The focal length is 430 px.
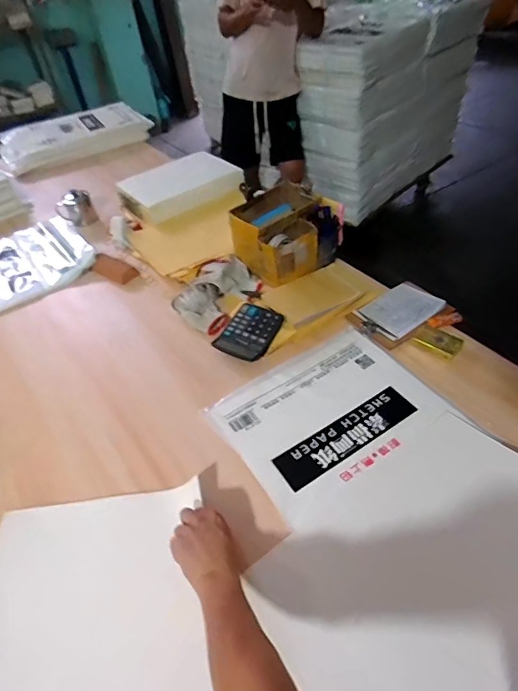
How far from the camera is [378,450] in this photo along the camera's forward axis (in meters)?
0.757

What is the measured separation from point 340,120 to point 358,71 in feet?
0.825

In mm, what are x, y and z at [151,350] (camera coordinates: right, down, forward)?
(-249, 11, 1000)

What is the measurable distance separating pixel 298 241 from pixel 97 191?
3.189 ft

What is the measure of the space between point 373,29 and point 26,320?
199.9 cm

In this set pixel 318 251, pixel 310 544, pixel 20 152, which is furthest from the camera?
pixel 20 152

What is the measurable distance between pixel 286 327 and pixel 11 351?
26.80 inches

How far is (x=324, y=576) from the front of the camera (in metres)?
0.629

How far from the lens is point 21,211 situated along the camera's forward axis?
1.566 m

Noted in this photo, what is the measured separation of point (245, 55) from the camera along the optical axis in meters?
2.006

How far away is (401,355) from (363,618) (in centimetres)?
49.8

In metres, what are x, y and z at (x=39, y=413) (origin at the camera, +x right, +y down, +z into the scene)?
(-0.463, 0.142, 0.907)

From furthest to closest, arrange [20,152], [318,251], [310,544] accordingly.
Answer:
[20,152]
[318,251]
[310,544]

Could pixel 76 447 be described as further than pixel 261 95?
No

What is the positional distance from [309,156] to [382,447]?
194.3 centimetres

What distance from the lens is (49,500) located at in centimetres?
75.3

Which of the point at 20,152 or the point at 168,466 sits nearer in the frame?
the point at 168,466

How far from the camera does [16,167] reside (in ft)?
5.989

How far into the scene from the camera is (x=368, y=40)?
6.300 ft

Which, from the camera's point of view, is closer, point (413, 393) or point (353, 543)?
point (353, 543)

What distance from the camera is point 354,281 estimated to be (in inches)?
43.91

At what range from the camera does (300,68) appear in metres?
2.030

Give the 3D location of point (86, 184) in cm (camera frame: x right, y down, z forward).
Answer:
(-65.2, -60.8, 162.5)
